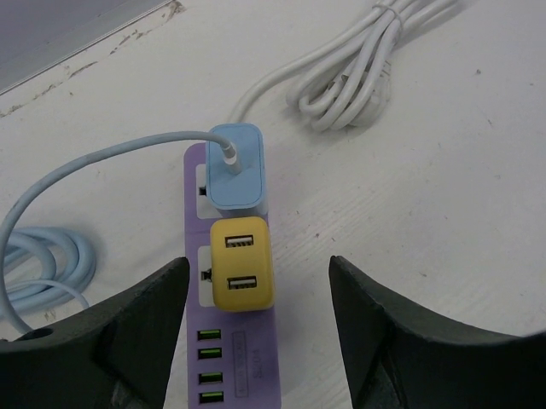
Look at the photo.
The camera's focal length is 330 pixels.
What distance separates the yellow plug @ (243, 285) from the camera? Don't use digits.
Answer:
Six inches.
What distance separates the light blue plug @ (237, 195) from the camera? Don't use digits.
Answer:
Six inches.
What distance separates the purple power strip from the camera? Don't use digits.
Answer:
Seven inches.
What would you say the width of the yellow plug @ (243, 285) is? Don't use digits.
Answer:
One inch.
